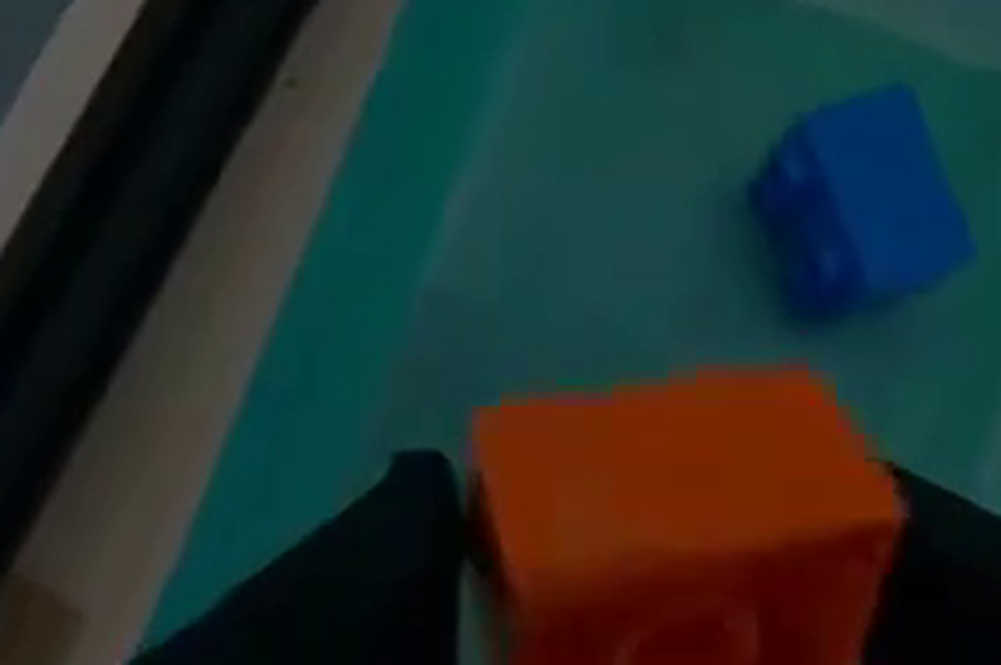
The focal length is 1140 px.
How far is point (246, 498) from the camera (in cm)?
19.6
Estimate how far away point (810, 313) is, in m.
0.202
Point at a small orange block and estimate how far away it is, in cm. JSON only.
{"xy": [684, 568], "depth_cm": 8.3}
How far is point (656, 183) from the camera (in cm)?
21.0
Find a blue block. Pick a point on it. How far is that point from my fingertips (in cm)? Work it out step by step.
Where the fingertips would meet: at (669, 516), depth ≈ 11.0 cm
Blue block: at (862, 204), depth ≈ 17.9 cm
Forward = object depth − fingertip depth = 17.9 − 11.0 = 6.9 cm
Right of the fingertips ≈ 3.7 cm
Down from the fingertips ≈ -3.7 cm
Total distance = √(forward² + right² + down²) = √(6.9² + 3.7² + (-3.7)²) = 8.7 cm
